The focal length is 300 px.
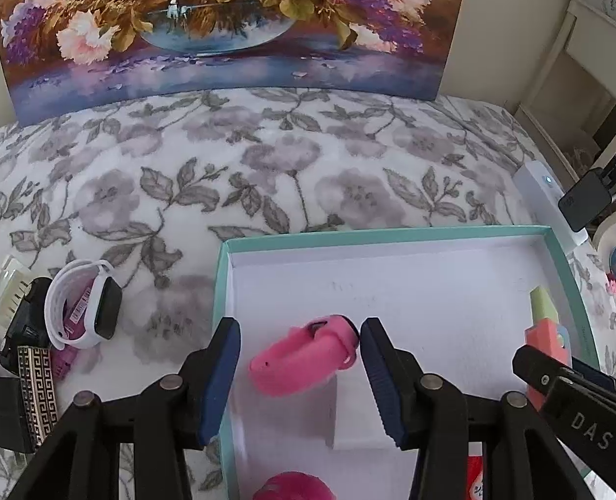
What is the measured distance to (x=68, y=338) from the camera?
0.143m

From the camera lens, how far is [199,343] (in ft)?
0.557

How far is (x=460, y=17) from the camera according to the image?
30.1cm

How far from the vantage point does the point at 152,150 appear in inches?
9.64

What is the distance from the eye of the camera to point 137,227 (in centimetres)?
20.3

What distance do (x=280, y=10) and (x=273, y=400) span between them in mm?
351

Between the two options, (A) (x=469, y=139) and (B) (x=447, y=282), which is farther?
(A) (x=469, y=139)

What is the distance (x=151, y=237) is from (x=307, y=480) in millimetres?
187

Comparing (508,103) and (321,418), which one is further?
(508,103)

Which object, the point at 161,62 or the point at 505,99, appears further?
the point at 505,99

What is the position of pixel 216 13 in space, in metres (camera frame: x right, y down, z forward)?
(-0.094, -0.249, 0.235)

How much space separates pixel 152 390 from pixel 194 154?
22.4 centimetres

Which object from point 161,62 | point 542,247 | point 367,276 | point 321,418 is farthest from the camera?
point 161,62

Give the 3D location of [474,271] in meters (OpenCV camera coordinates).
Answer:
(0.135, 0.017, 0.218)

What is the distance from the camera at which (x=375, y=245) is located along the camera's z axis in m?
0.201

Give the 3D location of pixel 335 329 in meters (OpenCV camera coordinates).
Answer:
(0.012, 0.034, 0.125)

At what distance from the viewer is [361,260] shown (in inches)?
8.23

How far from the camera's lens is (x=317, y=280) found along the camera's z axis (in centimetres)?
19.8

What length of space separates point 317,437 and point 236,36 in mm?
366

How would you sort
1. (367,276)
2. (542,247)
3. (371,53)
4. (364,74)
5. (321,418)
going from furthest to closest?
(364,74)
(371,53)
(542,247)
(367,276)
(321,418)

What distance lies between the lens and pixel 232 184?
23.3 centimetres

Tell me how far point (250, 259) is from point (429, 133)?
0.835 feet

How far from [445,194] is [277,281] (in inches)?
7.07
